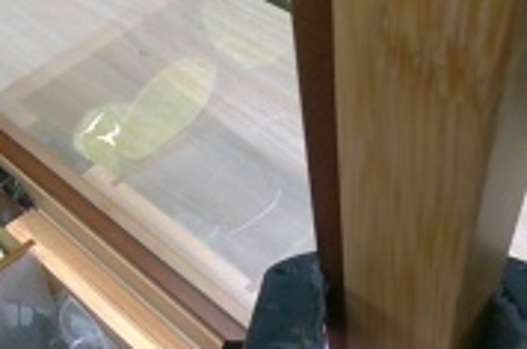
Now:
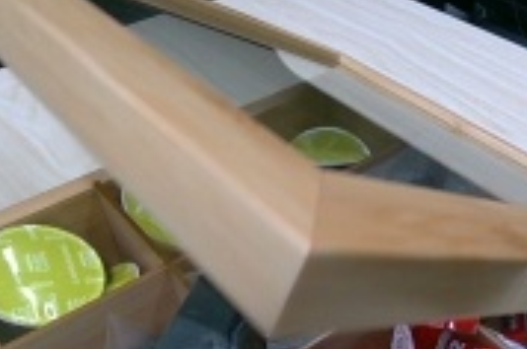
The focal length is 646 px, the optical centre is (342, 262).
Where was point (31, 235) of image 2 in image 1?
out of view
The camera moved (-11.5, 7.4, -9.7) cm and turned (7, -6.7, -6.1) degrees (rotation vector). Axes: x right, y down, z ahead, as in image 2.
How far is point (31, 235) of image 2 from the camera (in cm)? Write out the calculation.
Match in image 1: out of view, so can't triangulate
Depth ~ 27.9 cm
